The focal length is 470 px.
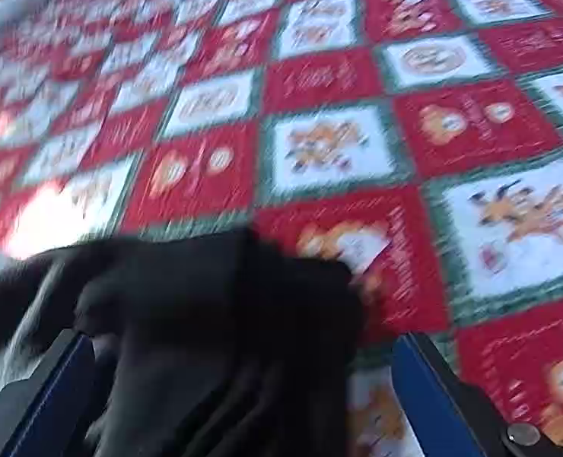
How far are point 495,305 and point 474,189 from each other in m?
0.075

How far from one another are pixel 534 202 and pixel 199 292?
0.167 metres

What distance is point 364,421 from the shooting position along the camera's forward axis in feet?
0.563

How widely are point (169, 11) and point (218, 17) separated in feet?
0.531

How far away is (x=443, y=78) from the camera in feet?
1.058

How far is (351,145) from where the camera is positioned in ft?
0.966

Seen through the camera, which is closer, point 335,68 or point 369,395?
point 369,395

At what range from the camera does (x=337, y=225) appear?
0.249 metres

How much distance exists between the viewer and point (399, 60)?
0.361 meters

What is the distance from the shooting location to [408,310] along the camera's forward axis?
0.654 feet

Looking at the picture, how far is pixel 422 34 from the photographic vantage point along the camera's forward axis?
1.285ft

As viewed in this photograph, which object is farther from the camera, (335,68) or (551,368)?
(335,68)

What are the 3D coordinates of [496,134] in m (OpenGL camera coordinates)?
(0.132, 0.056, -0.261)

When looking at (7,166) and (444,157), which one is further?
(7,166)

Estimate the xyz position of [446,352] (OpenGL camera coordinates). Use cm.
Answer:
(6.7, -5.0, -17.8)

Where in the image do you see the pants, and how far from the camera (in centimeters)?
(227, 445), 13.9 centimeters

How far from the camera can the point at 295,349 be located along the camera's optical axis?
0.553 ft
